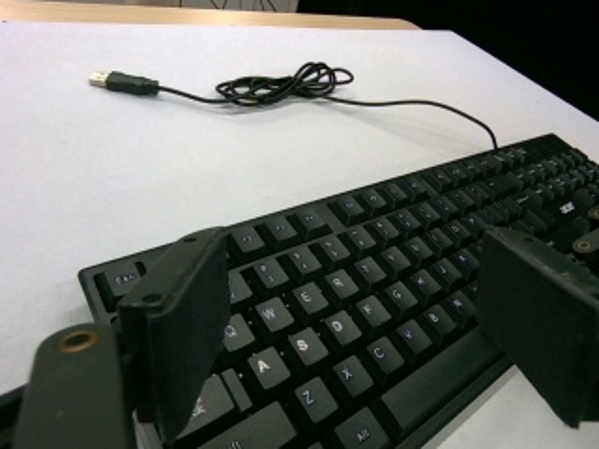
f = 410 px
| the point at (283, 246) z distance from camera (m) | 0.203 |
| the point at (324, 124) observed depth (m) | 0.337 |
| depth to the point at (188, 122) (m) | 0.294 |
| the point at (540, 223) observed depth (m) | 0.270 |
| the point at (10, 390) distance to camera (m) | 0.150 |
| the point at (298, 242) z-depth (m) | 0.208 |
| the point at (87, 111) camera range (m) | 0.276 |
